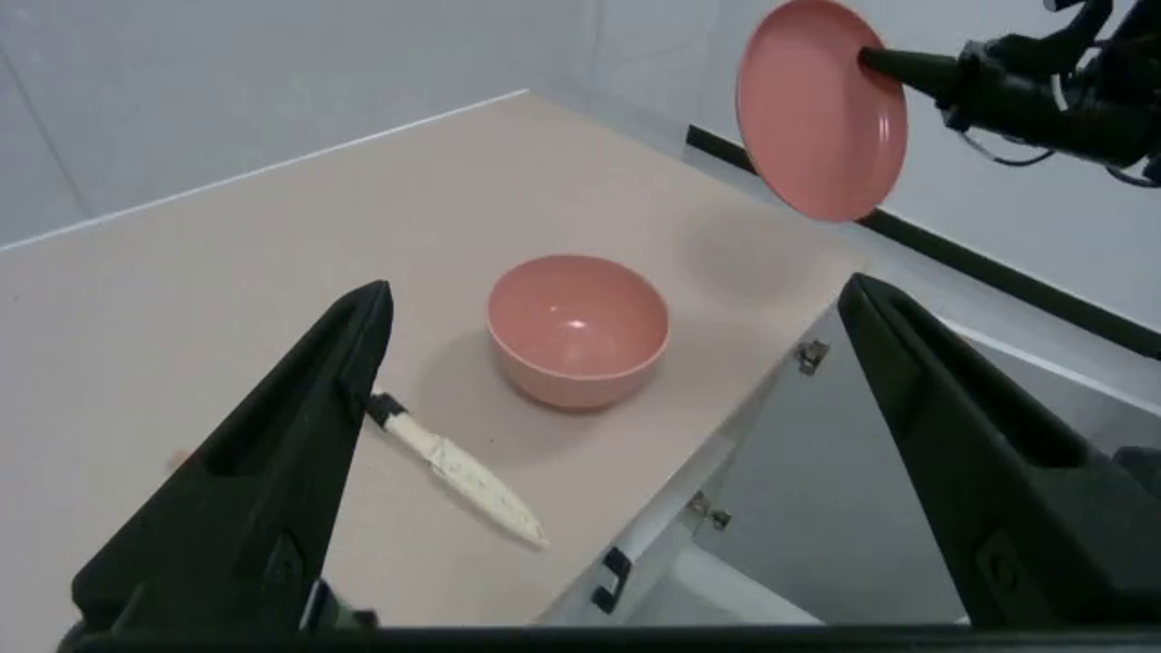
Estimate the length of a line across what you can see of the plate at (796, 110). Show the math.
Real size ≈ 14.7 cm
Edge pixels: (737, 110), (906, 110)
Size in pixels = 906 - 737 = 169 px
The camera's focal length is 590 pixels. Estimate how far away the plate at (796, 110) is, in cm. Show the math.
Depth = focal length · real size / size in pixels = 590 · 14.7 / 169 = 51.3 cm
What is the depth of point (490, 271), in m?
0.61
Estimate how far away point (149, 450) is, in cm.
42.0
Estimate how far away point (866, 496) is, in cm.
85.0
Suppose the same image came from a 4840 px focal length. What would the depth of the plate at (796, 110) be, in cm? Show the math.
Depth = focal length · real size / size in pixels = 4840 · 14.7 / 169 = 421.0 cm
